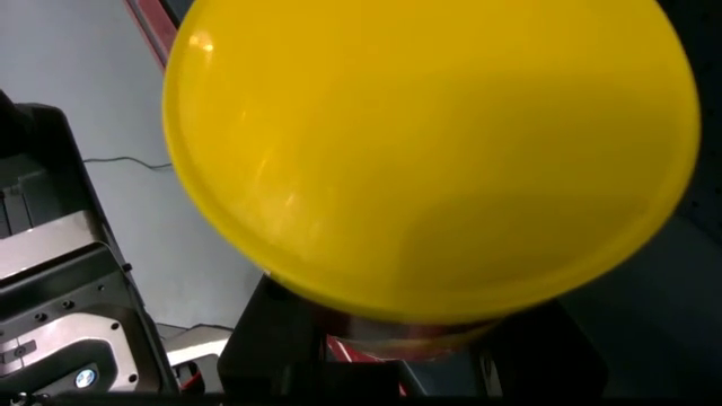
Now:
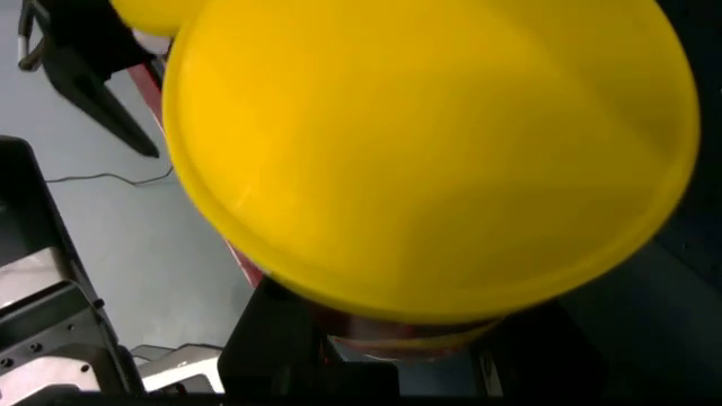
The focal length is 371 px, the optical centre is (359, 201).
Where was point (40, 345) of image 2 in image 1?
[72, 303]
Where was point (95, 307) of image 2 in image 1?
[124, 270]
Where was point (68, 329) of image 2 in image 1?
[98, 290]
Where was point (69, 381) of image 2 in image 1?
[100, 337]
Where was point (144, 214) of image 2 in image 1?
[162, 198]
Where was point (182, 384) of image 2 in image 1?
[194, 362]
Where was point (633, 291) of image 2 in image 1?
[667, 266]
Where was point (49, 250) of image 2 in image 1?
[82, 213]
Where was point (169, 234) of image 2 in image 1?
[185, 218]
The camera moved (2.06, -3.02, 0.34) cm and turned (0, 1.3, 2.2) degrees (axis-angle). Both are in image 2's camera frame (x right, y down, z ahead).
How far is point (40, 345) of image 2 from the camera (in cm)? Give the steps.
Same point in image 1: (72, 303)
Lens distortion: small
With the camera's turn undone = (72, 303) rotated by (0, -1.3, -2.2) degrees = (63, 316)
Shift in y = 316 - 345 = -29 px
Pixels from centre = 316 - 201 = 115 px
Depth = (focal length · move down - pixels from centre · move ahead) / shift = (371 · (-3.02) - 115 · 0.34) / (-29) = (-1120.42 - 39.1) / (-29) = -1159.52 / (-29) = 40.0 cm
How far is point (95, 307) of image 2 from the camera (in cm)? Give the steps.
Same point in image 1: (124, 270)
Lens distortion: small
With the camera's turn undone = (124, 270) rotated by (0, -1.3, -2.2) degrees = (115, 280)
Shift in y = 280 - 307 = -27 px
Pixels from centre = 280 - 201 = 79 px
Depth = (focal length · move down - pixels from centre · move ahead) / shift = (371 · (-3.02) - 79 · 0.34) / (-27) = (-1120.42 - 26.86) / (-27) = -1147.28 / (-27) = 42.5 cm
